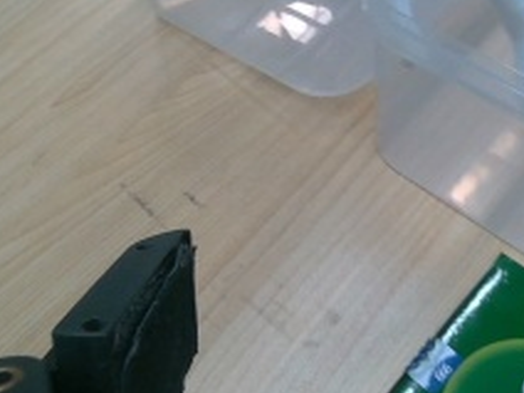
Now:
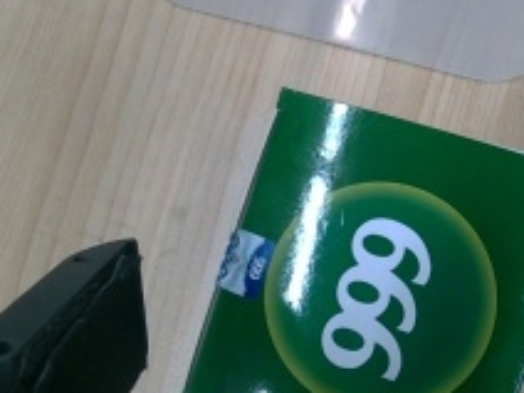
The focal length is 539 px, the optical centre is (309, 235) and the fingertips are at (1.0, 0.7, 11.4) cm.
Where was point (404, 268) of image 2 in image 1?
out of view
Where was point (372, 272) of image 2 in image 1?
out of view
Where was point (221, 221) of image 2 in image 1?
[366, 337]
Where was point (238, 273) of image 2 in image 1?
[427, 370]
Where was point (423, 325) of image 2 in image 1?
out of view
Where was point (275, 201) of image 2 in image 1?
[472, 329]
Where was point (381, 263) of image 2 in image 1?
out of view
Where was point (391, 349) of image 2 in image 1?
out of view
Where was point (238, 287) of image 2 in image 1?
[423, 381]
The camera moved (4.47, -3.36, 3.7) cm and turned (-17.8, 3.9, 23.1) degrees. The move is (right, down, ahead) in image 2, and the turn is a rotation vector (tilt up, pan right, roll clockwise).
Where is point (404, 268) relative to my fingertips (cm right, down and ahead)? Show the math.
Match in image 1: out of view, so can't triangulate
Depth ≈ 12.5 cm
Right of the camera = (x − centre x) × depth ÷ focal length = (404 − 309) × 12.5 ÷ 539 = 2.2 cm
Down from the camera = (y − centre y) × depth ÷ focal length = (268 − 235) × 12.5 ÷ 539 = 0.8 cm
Offset = (right, down, depth) − fingertips = (2.2, 0.8, 12.5) − (1.0, 0.7, 11.4) = (1.2, 0.1, 1.1) cm
Between the fingers? maybe
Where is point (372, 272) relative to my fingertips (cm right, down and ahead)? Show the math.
Match in image 1: out of view, so can't triangulate
Depth ≈ 12.5 cm
Right of the camera = (x − centre x) × depth ÷ focal length = (372 − 309) × 12.5 ÷ 539 = 1.5 cm
Down from the camera = (y − centre y) × depth ÷ focal length = (272 − 235) × 12.5 ÷ 539 = 0.9 cm
Offset = (right, down, depth) − fingertips = (1.5, 0.9, 12.5) − (1.0, 0.7, 11.4) = (0.5, 0.2, 1.1) cm
Between the fingers? maybe
